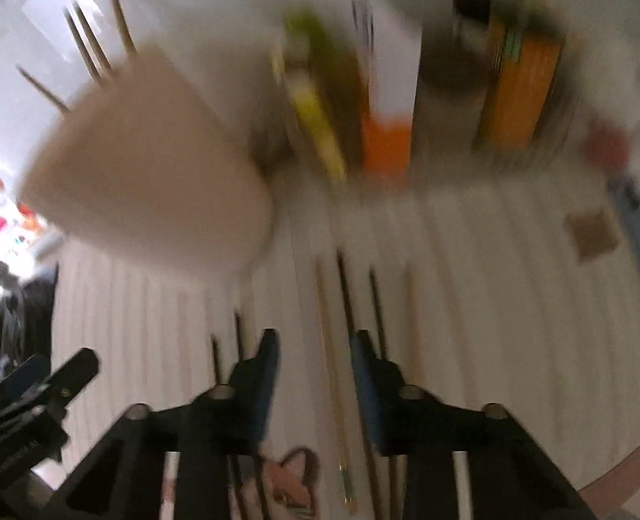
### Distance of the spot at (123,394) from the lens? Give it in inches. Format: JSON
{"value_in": 11.0}

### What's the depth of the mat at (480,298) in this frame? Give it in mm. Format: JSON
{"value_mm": 229}

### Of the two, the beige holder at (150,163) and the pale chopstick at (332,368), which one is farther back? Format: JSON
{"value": "pale chopstick"}

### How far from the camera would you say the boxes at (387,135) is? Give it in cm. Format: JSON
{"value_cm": 18.6}

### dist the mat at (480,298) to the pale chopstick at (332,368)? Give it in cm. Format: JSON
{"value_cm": 14.8}

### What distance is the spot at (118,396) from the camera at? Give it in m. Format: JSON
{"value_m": 0.280}

